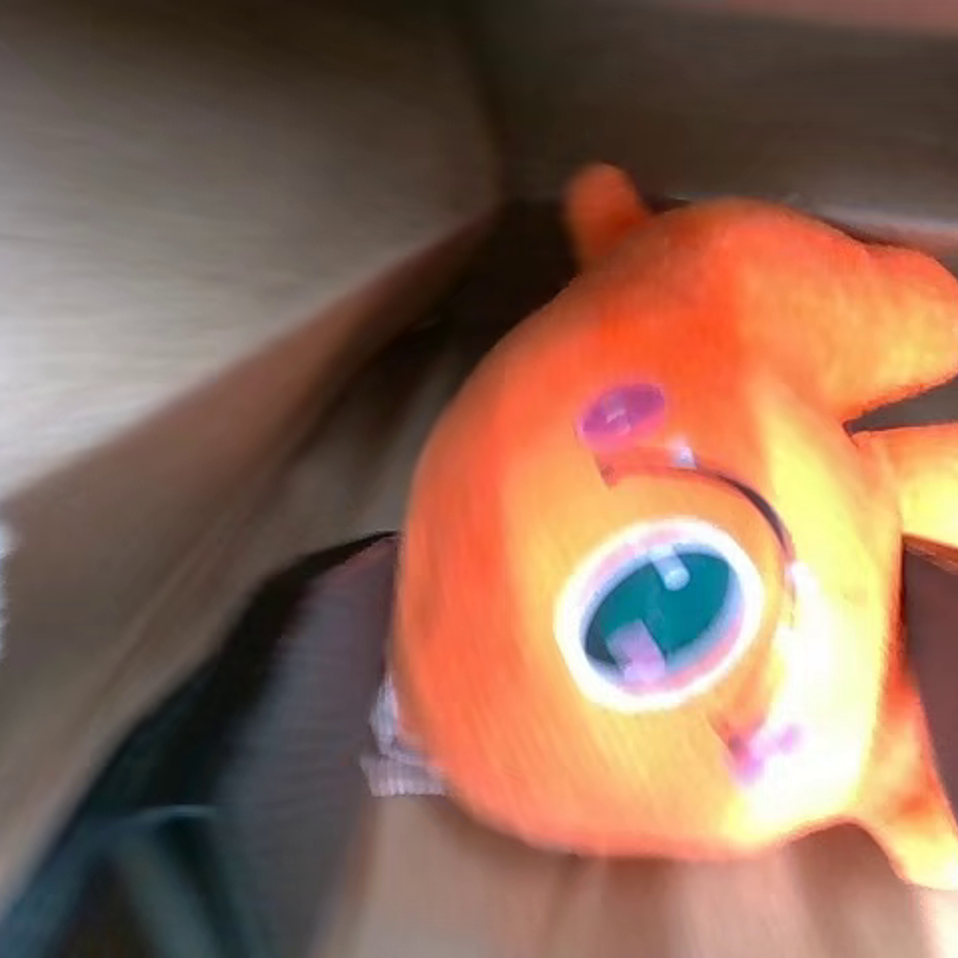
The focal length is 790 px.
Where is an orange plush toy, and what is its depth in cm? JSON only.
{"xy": [647, 637], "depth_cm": 9.4}
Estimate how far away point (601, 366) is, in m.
0.106
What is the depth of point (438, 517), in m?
0.102
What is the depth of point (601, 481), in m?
0.098
